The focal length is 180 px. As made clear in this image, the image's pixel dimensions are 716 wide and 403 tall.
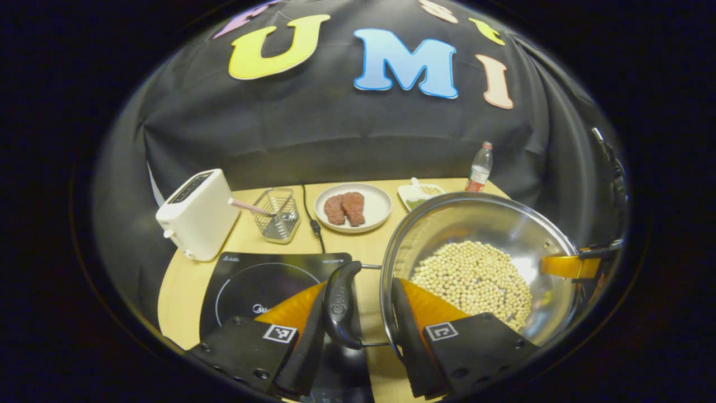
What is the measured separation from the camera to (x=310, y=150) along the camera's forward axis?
1.838 feet

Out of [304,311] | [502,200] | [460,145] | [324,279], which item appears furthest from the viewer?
[460,145]

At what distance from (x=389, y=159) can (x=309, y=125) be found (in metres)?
0.30

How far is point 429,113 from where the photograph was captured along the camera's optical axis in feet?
1.63

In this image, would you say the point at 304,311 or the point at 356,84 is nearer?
the point at 304,311

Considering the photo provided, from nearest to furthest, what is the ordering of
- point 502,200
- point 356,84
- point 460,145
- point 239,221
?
point 502,200 → point 356,84 → point 239,221 → point 460,145

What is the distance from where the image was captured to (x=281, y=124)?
19.03 inches

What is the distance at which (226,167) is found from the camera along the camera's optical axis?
21.31 inches

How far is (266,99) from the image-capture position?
1.358 ft

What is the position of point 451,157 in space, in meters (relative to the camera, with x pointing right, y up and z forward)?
(0.365, 0.212, 0.612)

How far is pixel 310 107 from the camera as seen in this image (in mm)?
461

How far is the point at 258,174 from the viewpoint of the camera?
59.2cm

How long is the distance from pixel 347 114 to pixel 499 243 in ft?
1.78

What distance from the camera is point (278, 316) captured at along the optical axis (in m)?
0.08

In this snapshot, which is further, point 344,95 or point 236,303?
point 344,95

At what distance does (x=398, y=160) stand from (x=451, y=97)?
1.135 feet

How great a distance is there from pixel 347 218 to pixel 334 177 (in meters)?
0.23

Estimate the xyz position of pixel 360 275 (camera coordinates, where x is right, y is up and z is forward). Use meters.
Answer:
(0.004, -0.159, 0.331)

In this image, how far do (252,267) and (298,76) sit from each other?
585mm

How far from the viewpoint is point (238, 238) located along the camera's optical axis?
1.379 ft

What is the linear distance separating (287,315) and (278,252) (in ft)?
1.12

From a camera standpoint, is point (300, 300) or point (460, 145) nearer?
point (300, 300)

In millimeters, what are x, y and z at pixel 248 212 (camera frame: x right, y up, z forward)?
(-366, -30, 514)
